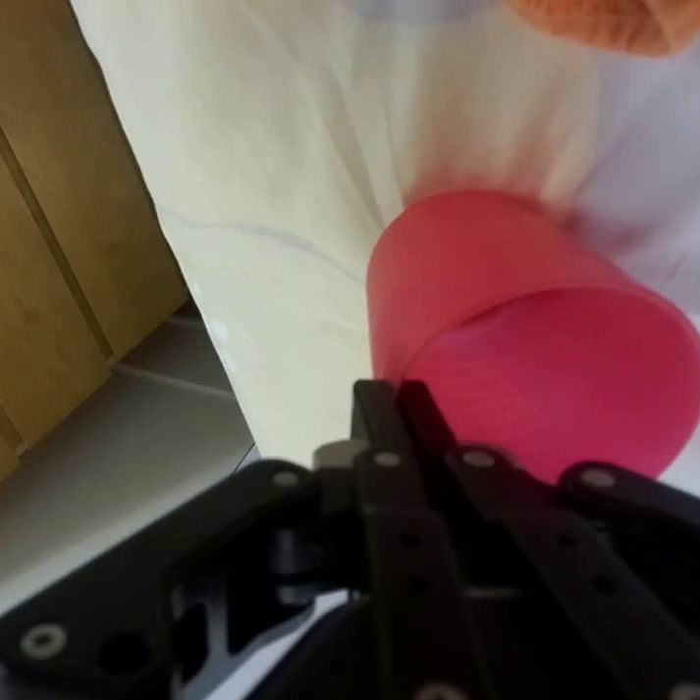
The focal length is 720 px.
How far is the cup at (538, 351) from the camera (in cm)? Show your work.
True span ≈ 9.7 cm
Edge pixels: (381, 236), (678, 453)
Span in pixels = sqrt((678 - 381)^2 + (453 - 236)^2) = 368 px
Distance from the camera = focal length * true span / span in pixels = 720 * 9.7 / 368 = 19.0 cm
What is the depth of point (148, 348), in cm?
152.4
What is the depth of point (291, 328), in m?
0.30
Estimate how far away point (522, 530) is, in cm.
10.0
